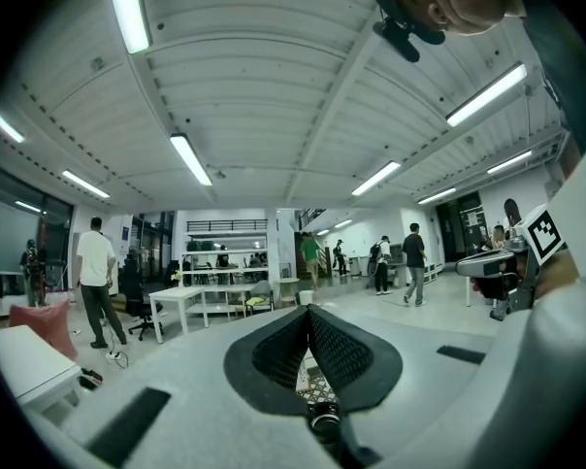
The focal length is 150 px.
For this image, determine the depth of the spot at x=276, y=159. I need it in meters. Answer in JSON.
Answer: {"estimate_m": 2.36}
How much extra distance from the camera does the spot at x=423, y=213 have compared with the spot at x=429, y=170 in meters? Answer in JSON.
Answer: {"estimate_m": 1.54}
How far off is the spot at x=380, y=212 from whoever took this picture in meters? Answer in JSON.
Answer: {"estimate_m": 4.24}
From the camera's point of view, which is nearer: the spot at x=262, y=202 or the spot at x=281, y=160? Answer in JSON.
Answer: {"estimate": "spot at x=281, y=160"}
